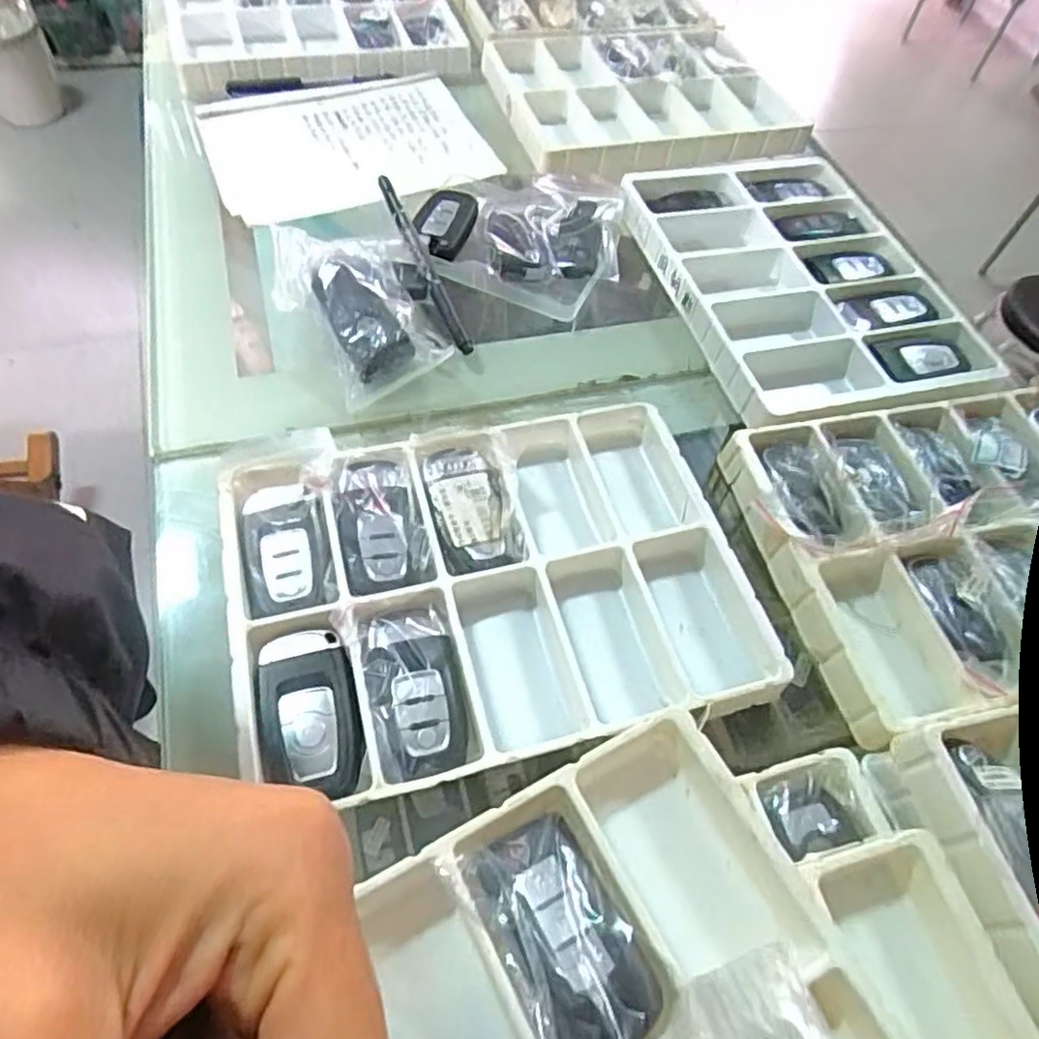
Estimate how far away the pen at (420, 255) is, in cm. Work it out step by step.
Opposite edges: (381, 176), (468, 355)
True size parallel to the image plane ≈ 12.7 cm
Size in pixels = √((468 − 381)² + (355 − 176)²) = 199 px
Focal length ≈ 690 px
Distance = focal length × true size ÷ size in pixels = 690 × 12.7 ÷ 199 = 44.0 cm
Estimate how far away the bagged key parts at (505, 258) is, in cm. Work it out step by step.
Opposite edges: (412, 220), (621, 220)
True size parallel to the image plane ≈ 14.5 cm
Size in pixels = 621 − 412 = 209 px
Distance = focal length × true size ÷ size in pixels = 690 × 14.5 ÷ 209 = 47.9 cm
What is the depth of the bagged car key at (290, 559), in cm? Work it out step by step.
Opposite edges: (284, 485), (284, 613)
True size parallel to the image plane ≈ 6.1 cm
Size in pixels = 613 − 485 = 128 px
Distance = focal length × true size ÷ size in pixels = 690 × 6.1 ÷ 128 = 32.9 cm
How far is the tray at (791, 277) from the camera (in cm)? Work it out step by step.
Opposite edges: (623, 180), (1008, 385)
True size parallel to the image plane ≈ 30.4 cm
Size in pixels = √((1008 − 623)² + (385 − 180)²) = 436 px
Distance = focal length × true size ÷ size in pixels = 690 × 30.4 ÷ 436 = 48.1 cm
